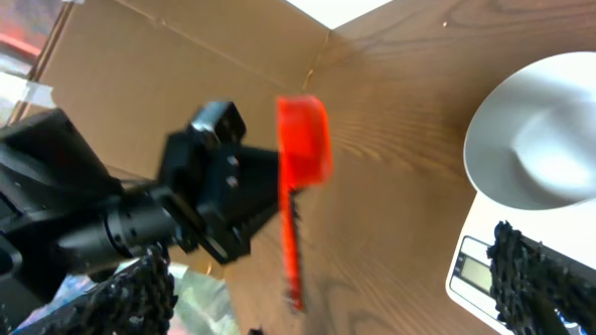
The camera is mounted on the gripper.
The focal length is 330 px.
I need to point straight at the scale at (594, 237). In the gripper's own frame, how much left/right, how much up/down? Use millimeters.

184 mm to the right / 71 mm down

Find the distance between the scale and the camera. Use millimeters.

217 mm

